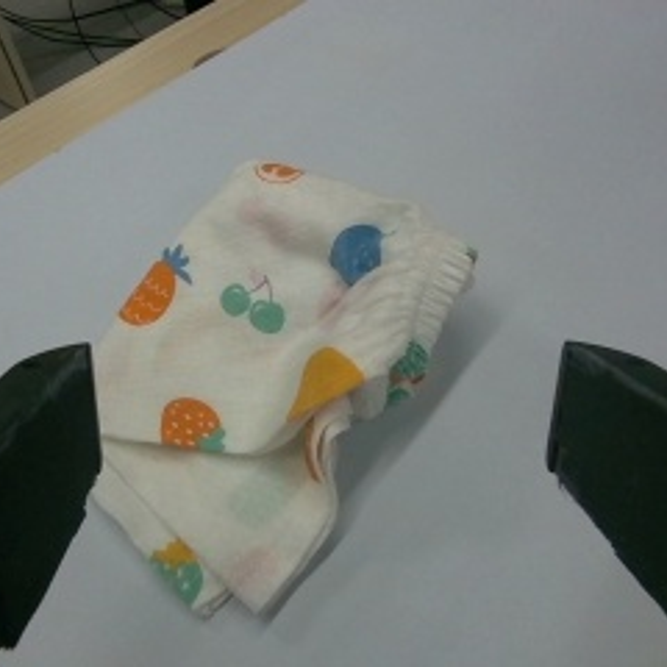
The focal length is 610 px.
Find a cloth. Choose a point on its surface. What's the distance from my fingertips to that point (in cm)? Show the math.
Where the fingertips would meet: at (329, 374), depth ≈ 11.4 cm
Cloth: at (270, 337), depth ≈ 25.0 cm
Forward = object depth - fingertip depth = 25.0 - 11.4 = 13.6 cm
Right of the fingertips ≈ -1.3 cm
Down from the fingertips ≈ -0.6 cm
Straight-line distance = √(forward² + right² + down²) = √(13.6² + (-1.3)² + (-0.6)²) = 13.7 cm
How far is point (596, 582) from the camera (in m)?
0.197
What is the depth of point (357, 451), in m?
0.233
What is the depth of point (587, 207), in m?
0.305
